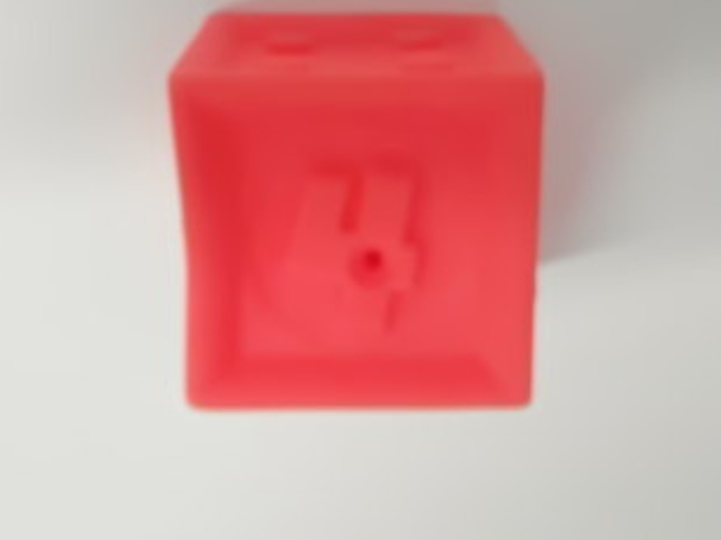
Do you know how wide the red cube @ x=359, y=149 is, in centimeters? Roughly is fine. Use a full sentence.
Side to side, the width of the red cube @ x=359, y=149 is about 5 cm.

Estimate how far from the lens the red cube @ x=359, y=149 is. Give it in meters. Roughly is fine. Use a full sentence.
Looking through the camera, the red cube @ x=359, y=149 is about 0.18 m away.

